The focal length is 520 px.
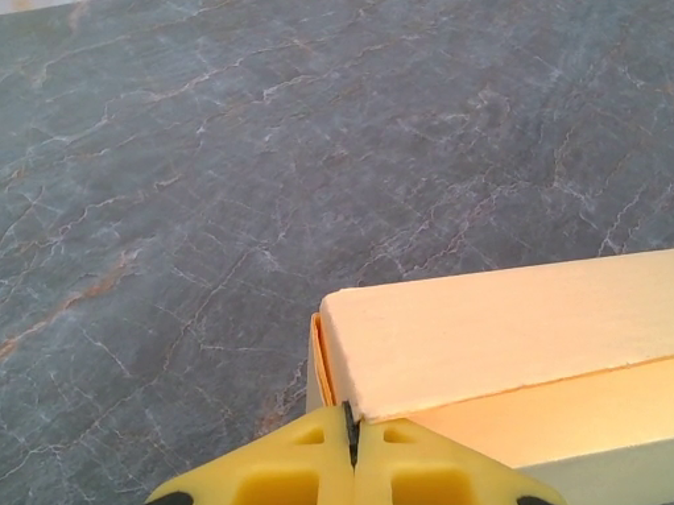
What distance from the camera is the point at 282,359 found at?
0.216 metres

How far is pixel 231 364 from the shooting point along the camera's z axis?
8.39 inches

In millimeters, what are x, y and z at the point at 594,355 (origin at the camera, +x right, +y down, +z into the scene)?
(53, 21, 105)

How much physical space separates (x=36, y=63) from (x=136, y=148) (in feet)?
0.352

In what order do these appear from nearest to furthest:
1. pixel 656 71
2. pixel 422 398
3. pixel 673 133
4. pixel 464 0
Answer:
1. pixel 422 398
2. pixel 673 133
3. pixel 656 71
4. pixel 464 0

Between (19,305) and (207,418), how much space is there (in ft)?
0.321

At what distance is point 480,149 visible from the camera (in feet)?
1.006

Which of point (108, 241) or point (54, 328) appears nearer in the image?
point (54, 328)

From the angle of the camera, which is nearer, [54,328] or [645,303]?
[645,303]

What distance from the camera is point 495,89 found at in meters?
0.347

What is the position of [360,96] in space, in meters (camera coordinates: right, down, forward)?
(0.015, -0.099, 0.329)

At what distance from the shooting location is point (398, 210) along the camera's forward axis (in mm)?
272

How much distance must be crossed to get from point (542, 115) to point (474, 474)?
313 mm

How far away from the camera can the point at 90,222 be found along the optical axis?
252 mm

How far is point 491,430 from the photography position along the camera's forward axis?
0.315ft

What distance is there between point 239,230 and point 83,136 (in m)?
0.111

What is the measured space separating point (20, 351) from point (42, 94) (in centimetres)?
17.2

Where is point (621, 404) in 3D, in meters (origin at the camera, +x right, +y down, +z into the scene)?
(0.057, 0.031, 0.103)

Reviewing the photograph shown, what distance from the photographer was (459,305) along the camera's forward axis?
0.373 ft

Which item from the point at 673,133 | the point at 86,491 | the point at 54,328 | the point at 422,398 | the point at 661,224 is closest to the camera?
the point at 422,398

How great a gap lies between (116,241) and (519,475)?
0.728 feet

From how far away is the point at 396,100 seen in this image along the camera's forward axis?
0.330 meters

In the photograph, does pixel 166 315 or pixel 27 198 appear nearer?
pixel 166 315
